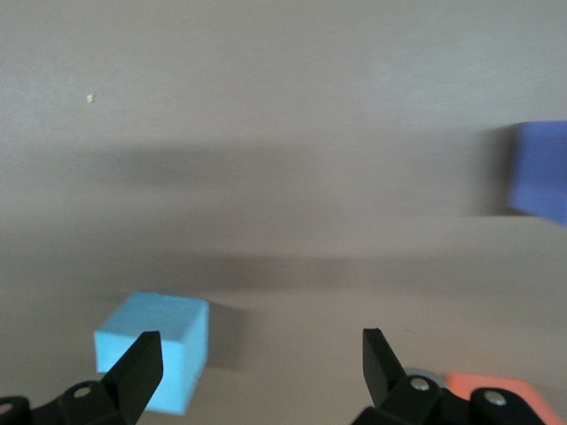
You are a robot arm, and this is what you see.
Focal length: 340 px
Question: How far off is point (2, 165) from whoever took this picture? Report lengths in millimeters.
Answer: 261 mm

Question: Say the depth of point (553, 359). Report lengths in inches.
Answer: 10.7 in

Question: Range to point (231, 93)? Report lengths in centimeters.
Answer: 23.7 cm

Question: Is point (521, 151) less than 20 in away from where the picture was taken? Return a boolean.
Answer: true

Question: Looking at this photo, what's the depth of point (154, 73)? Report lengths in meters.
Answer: 0.236 m

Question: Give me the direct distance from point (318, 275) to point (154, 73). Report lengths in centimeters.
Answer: 18.9 cm

